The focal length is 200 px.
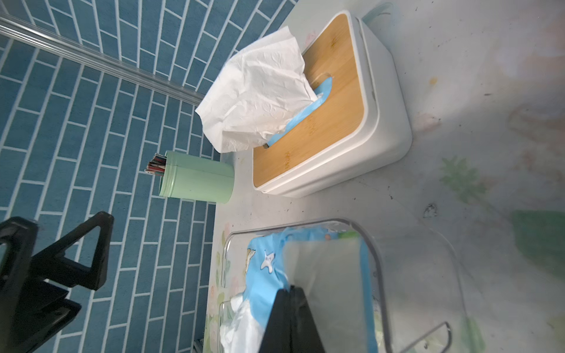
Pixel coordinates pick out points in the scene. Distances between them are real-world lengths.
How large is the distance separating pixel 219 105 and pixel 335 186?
159mm

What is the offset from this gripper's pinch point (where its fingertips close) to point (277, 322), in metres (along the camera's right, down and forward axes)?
(-0.004, -0.004, -0.024)

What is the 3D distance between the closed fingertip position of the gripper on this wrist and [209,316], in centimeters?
55.1

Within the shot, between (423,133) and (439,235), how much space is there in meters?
0.082

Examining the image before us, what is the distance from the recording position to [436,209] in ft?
0.524

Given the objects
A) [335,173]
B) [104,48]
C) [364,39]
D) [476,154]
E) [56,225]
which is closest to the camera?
[476,154]

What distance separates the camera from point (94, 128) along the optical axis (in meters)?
0.535

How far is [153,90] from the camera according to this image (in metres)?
0.639

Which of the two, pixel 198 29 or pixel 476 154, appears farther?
pixel 198 29

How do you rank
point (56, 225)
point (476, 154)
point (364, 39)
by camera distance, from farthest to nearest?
point (56, 225), point (364, 39), point (476, 154)

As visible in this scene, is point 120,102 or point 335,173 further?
point 120,102

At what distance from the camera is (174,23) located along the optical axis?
48.1cm

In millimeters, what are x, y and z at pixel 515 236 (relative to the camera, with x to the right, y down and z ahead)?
(145, 32, 125)

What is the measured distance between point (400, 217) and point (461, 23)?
160 millimetres

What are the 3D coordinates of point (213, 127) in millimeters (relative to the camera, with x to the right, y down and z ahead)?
(-75, -54, 209)

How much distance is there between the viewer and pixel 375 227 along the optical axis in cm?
19.8

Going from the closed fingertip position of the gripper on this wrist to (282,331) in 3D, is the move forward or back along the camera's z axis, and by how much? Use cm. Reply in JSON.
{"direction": "back", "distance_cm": 2.8}

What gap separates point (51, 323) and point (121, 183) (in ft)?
1.516

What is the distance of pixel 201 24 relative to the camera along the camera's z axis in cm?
48.2

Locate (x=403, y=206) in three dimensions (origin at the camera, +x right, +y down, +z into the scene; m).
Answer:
(0.107, 0.020, 0.180)

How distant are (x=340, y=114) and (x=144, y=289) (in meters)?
0.661

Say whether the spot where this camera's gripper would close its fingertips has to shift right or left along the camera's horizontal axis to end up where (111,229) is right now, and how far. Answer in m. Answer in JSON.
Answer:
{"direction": "left", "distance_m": 0.194}

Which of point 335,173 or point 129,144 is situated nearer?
point 335,173

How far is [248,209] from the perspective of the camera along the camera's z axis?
1.423 feet

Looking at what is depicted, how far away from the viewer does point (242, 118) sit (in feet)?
0.642

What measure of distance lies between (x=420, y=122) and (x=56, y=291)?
0.377m

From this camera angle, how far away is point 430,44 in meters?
0.182
